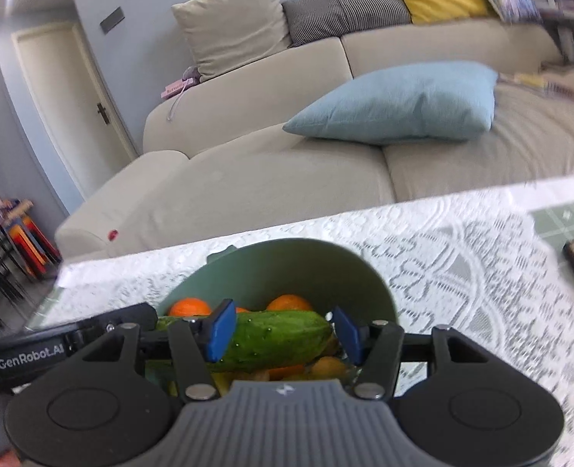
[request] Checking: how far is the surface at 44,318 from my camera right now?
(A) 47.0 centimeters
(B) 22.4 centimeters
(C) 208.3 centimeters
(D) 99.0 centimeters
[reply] A
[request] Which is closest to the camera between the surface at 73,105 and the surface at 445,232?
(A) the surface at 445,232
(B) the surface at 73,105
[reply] A
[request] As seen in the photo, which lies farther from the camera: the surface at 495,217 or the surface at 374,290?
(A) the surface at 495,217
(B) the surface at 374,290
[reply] A
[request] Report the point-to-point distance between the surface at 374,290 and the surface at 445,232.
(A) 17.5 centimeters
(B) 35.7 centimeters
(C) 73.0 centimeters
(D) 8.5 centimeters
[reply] A
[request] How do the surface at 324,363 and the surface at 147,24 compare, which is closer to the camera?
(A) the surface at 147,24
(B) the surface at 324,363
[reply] B
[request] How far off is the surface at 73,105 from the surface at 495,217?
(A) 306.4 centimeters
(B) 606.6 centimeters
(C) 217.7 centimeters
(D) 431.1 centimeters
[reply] A
